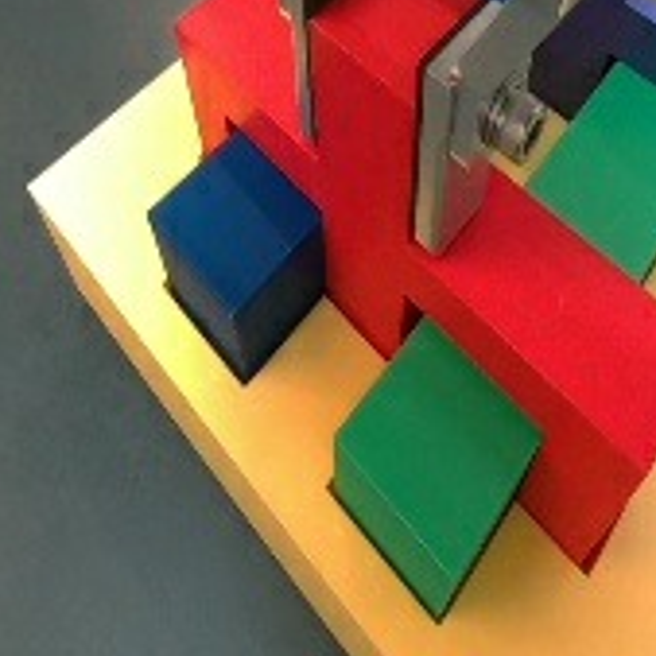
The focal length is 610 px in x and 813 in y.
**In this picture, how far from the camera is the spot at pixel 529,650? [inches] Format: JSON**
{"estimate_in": 5.9}

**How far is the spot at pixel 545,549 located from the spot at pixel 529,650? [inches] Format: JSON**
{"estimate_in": 0.8}

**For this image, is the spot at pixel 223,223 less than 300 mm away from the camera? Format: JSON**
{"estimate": true}

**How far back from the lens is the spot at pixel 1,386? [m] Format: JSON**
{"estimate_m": 0.242}

